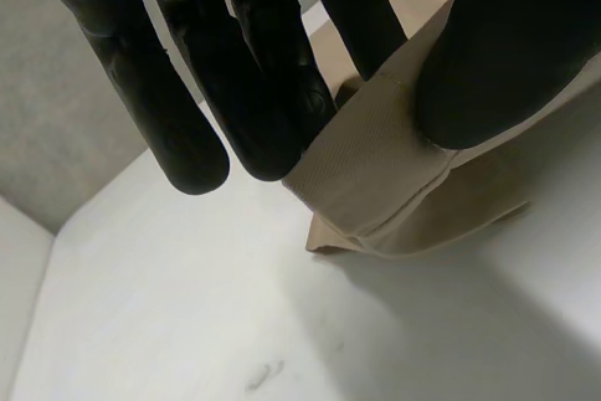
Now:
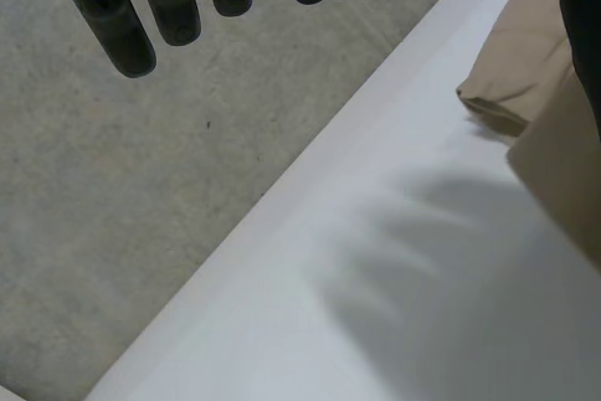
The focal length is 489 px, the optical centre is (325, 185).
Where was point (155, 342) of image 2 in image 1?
[129, 184]
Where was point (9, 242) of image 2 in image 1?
[17, 100]
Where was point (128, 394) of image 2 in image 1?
[113, 212]
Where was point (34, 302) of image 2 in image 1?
[33, 146]
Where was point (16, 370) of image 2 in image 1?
[17, 194]
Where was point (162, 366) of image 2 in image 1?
[140, 196]
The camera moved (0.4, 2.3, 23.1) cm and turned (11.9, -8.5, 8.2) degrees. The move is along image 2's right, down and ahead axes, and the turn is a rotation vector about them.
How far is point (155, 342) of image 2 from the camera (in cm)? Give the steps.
Same point in image 1: (129, 184)
Lens distortion: small
Without the rotation = (129, 184) rotated by (-11.9, 8.5, -8.2) degrees = (214, 307)
Disparity in x = 214 - 155 = 59 px
Pixels from centre = 214 - 325 = -111 px
Depth = (focal length × move right - pixels from centre × move ahead) / disparity = (489 × 0.4 - (-111) × 23.1) / 59 = (195.6 - (-2564.1)) / 59 = 2759.7 / 59 = 46.8 cm
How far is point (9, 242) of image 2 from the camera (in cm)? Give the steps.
Same point in image 1: (17, 100)
Lens distortion: small
Without the rotation = (17, 100) rotated by (-11.9, 8.5, -8.2) degrees = (110, 241)
Disparity in x = 110 - 9 = 101 px
Pixels from centre = 110 - 325 = -215 px
Depth = (focal length × move right - pixels from centre × move ahead) / disparity = (489 × 0.4 - (-215) × 23.1) / 101 = (195.6 - (-4966.5)) / 101 = 5162.1 / 101 = 51.1 cm
